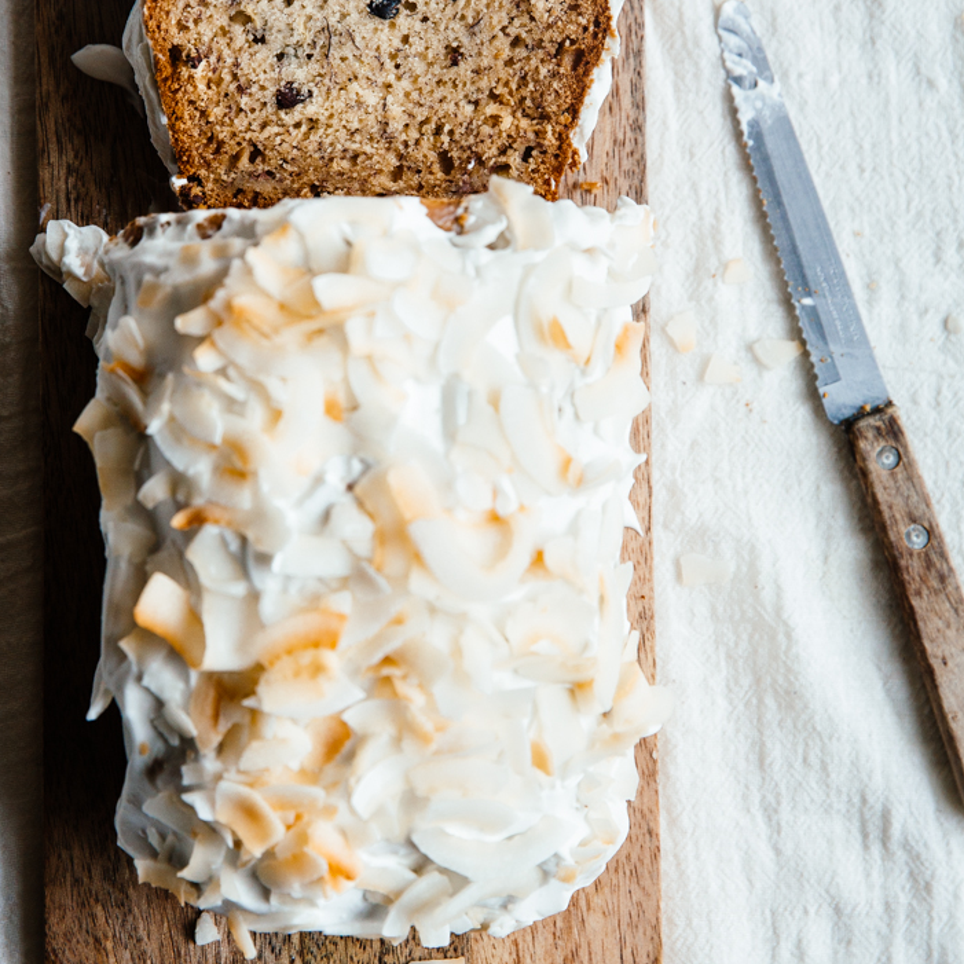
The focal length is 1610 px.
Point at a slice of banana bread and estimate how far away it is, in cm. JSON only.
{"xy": [369, 25], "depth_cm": 35.3}
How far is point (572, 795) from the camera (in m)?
0.32
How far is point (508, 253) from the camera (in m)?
0.31
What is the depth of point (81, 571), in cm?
37.2
